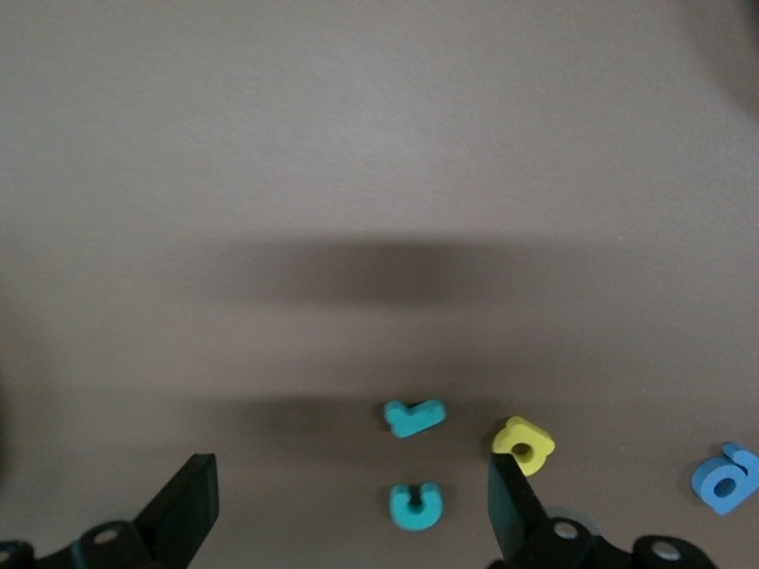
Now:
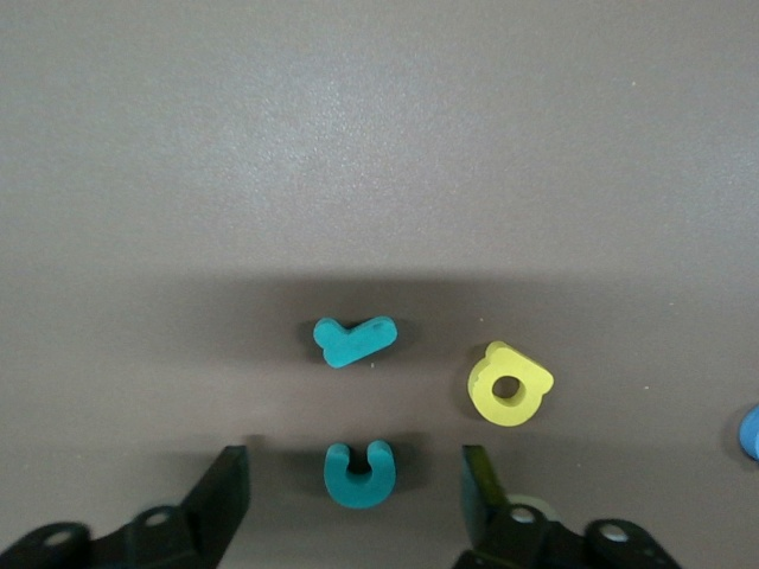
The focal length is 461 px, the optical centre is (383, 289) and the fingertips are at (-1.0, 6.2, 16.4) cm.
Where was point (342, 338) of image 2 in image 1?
[406, 418]
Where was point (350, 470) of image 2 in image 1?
[410, 502]
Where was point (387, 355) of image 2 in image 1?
[437, 428]
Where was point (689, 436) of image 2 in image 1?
[654, 482]
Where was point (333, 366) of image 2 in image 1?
[399, 437]
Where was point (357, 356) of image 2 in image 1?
[416, 430]
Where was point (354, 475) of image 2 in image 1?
[412, 506]
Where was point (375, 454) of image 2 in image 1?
[427, 491]
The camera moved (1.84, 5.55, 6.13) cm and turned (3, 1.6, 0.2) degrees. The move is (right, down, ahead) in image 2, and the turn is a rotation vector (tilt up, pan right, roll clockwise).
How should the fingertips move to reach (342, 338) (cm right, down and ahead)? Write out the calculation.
Match in image 1: (406, 418)
Lens distortion: small
With the camera's turn undone = (406, 418) rotated by (-3, -1.6, -0.2) degrees = (394, 444)
Shift in y = 444 - 338 = 106 px
Pixels from centre = 444 - 289 = 155 px
Depth = (focal length * move down - pixels from centre * move ahead) / shift = (461 * 5.55 - 155 * 6.13) / 106 = (2558.55 - 950.15) / 106 = 1608.4 / 106 = 15.2 cm
Right of the camera = (x - centre x) * depth / focal length = (342 - 383) * 15.2 / 461 = -1.4 cm
Down from the camera = (y - centre y) * depth / focal length = (338 - 289) * 15.2 / 461 = 1.6 cm
From the fingertips = (right, down, depth) - fingertips = (-1.4, 1.6, 15.2) - (-1.0, 6.2, 16.4) = (-0.4, -4.6, -1.2) cm
If I closed now, would that point be between the fingertips? no
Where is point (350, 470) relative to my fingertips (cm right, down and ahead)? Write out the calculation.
Match in image 1: (410, 502)
Lens distortion: small
With the camera's turn undone = (410, 502) rotated by (-3, -1.6, -0.2) degrees = (398, 532)
Shift in y = 532 - 470 = 62 px
Pixels from centre = 532 - 289 = 243 px
Depth = (focal length * move down - pixels from centre * move ahead) / shift = (461 * 5.55 - 243 * 6.13) / 62 = (2558.55 - 1489.59) / 62 = 1068.96 / 62 = 17.2 cm
Right of the camera = (x - centre x) * depth / focal length = (350 - 383) * 17.2 / 461 = -1.2 cm
Down from the camera = (y - centre y) * depth / focal length = (470 - 289) * 17.2 / 461 = 6.8 cm
From the fingertips = (right, down, depth) - fingertips = (-1.2, 6.8, 17.2) - (-1.0, 6.2, 16.4) = (-0.2, 0.6, 0.8) cm
If I closed now, would that point be between the fingertips? maybe
